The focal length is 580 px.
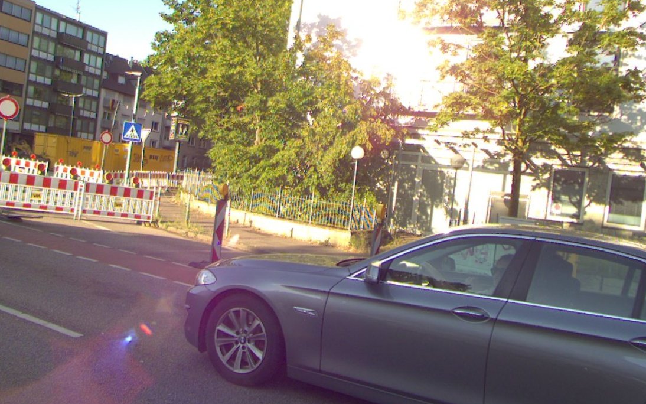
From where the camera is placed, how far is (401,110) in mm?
19375

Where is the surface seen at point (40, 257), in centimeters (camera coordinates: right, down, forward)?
(-445, 84, 887)

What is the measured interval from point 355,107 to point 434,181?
449cm

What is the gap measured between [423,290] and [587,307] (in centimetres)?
96

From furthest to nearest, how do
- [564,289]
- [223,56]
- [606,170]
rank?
[223,56] > [606,170] > [564,289]

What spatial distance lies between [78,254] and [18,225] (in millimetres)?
3744

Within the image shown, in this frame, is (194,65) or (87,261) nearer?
(87,261)

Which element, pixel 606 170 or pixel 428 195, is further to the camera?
pixel 428 195

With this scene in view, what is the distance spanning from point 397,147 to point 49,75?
61360mm

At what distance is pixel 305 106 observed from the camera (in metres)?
18.4

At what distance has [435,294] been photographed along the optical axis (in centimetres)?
389

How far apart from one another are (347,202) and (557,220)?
21.7ft

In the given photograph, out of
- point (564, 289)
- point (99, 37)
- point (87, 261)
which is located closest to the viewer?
point (564, 289)

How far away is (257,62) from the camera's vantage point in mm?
19653

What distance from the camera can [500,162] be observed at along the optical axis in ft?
63.3

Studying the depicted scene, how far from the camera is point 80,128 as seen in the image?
73.8 meters

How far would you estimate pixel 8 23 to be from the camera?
62429 millimetres

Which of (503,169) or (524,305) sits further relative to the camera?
(503,169)

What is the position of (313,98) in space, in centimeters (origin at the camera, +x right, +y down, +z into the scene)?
(-33, -306, 1796)

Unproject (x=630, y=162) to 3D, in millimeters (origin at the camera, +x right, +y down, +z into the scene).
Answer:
(8968, -1124, 17837)

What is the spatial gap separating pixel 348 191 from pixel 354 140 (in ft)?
6.15

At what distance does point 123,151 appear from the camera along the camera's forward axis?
48.9 meters

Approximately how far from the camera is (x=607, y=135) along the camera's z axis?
14.9 meters
